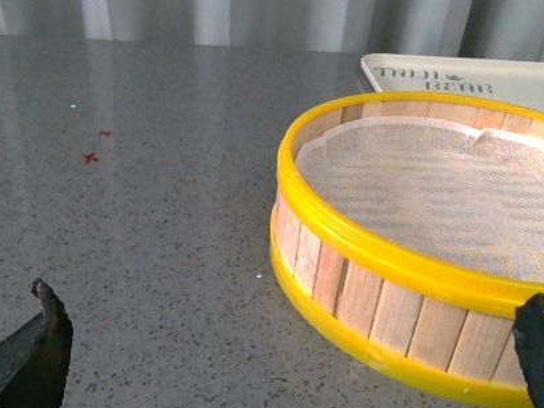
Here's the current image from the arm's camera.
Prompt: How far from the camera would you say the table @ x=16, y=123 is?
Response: 46.4 cm

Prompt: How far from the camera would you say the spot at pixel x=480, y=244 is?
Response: 29.6 cm

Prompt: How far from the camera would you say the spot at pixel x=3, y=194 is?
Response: 35.7 cm

